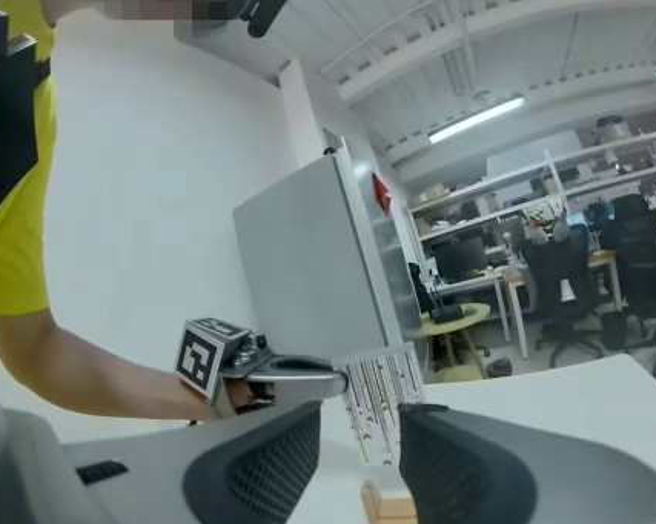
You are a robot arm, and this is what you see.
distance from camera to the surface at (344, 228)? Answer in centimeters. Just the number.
71.7

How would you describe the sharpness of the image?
Somewhat soft and slightly blurry.

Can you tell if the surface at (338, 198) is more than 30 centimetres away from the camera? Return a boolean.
True

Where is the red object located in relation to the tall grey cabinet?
The red object is on the side of the tall grey cabinet.

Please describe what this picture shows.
The picture shows a wide-angle view past dark gripper fingers of a person in a yellow shirt beside a white tabletop, with a patterned white item held over it and a cluttered office with shelves, desks and chairs in the background.

